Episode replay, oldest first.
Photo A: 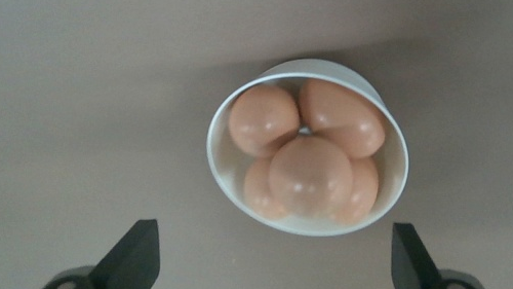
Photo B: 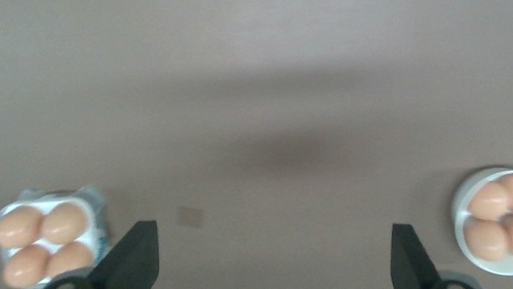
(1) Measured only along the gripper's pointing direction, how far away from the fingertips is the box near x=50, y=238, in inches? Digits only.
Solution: 9.9
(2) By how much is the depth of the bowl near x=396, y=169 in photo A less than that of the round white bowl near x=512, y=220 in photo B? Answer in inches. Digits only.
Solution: 8.1
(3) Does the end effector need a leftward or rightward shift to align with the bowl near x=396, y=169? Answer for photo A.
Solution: right
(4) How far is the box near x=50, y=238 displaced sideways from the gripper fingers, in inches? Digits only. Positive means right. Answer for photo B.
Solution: -10.4
